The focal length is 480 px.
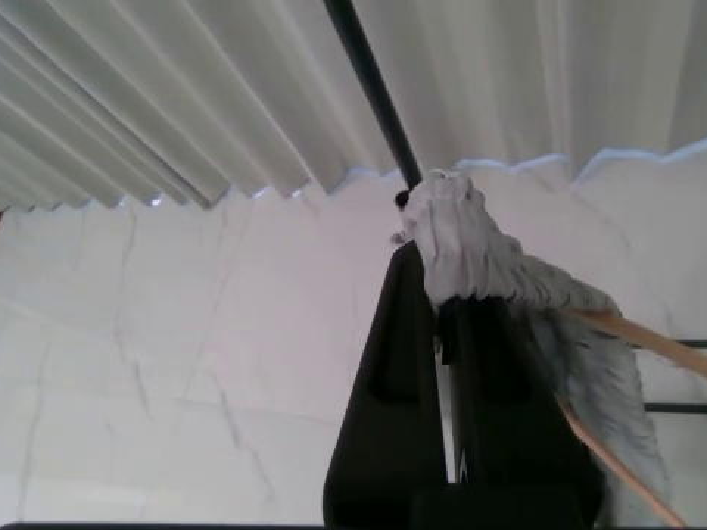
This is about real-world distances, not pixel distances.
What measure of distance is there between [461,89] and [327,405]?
92.5 centimetres

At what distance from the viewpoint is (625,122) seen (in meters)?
1.21

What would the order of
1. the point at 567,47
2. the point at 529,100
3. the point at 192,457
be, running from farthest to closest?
1. the point at 192,457
2. the point at 529,100
3. the point at 567,47

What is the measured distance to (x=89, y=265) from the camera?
195.0cm

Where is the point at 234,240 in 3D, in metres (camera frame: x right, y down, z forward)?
(-0.409, -0.086, 1.716)

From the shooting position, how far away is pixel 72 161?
1.84 m

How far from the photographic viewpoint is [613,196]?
1256 mm

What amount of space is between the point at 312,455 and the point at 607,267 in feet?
2.97

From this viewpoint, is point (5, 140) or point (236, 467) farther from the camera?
point (5, 140)

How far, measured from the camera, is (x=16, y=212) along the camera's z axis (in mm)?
2331

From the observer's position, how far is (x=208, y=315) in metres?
1.60

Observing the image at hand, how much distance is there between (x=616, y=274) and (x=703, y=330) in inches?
8.92

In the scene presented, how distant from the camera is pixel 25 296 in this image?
200.9 centimetres

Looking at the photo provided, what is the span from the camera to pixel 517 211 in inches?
53.11

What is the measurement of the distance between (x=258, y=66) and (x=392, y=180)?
53.3 cm

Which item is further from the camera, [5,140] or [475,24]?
[5,140]

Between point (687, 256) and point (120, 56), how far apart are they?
1.56m

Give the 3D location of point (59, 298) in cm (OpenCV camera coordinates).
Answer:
(-112.7, 12.8, 192.7)

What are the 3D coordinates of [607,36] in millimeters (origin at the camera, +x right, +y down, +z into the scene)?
(564, -509, 1012)

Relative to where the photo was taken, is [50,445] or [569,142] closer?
[569,142]

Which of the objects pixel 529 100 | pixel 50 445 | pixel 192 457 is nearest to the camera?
pixel 529 100

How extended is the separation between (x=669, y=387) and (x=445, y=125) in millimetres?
879

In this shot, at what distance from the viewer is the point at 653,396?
1.00 metres
